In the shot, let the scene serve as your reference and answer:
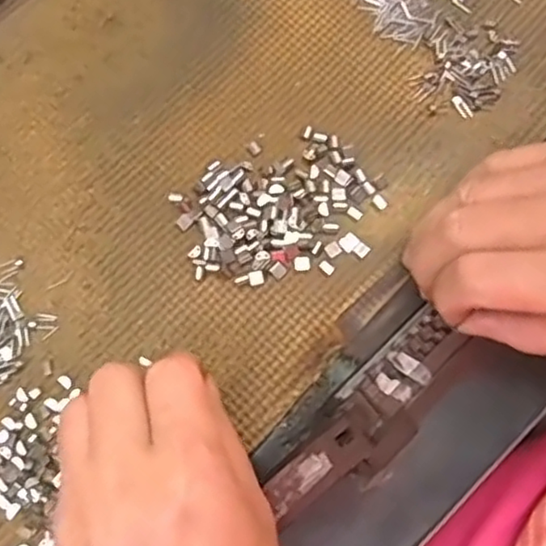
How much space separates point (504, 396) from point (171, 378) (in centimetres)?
15.9

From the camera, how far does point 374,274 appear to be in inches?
12.14

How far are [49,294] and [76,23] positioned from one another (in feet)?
0.49

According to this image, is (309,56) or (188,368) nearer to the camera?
(188,368)

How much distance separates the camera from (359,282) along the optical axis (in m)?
0.31

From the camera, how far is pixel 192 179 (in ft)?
1.02

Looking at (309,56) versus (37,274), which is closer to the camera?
(37,274)

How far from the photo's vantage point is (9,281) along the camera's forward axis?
0.972 ft

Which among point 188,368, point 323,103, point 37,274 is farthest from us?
point 323,103

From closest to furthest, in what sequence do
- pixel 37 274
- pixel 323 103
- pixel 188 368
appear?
pixel 188 368 < pixel 37 274 < pixel 323 103

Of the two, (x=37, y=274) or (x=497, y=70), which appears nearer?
(x=37, y=274)

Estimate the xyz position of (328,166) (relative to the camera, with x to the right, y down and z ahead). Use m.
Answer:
(0.026, -0.053, 0.318)

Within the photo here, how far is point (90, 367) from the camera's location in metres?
0.29

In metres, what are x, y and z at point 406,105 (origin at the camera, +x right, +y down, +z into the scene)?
(0.066, -0.085, 0.328)

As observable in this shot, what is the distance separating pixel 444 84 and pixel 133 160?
160mm

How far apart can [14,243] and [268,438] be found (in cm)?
15.0

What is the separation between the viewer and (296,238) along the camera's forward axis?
306 millimetres

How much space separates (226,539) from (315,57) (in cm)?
23.6

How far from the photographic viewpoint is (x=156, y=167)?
1.030 ft

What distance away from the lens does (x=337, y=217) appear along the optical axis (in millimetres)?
312

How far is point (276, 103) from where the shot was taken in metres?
0.33

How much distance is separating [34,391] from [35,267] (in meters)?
0.06

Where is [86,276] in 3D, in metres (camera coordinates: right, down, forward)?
(-0.089, 0.001, 0.300)
